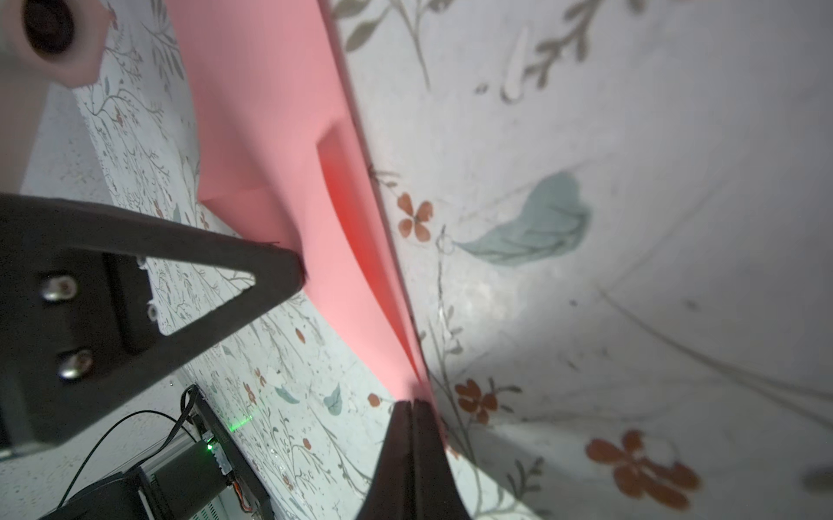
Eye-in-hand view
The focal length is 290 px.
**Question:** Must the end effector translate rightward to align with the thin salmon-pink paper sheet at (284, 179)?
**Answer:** no

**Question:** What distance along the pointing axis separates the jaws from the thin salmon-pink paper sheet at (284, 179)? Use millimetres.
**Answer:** 44 millimetres

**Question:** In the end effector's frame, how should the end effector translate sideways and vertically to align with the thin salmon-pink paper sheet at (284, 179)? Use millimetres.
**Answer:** left by 45 millimetres / up by 62 millimetres

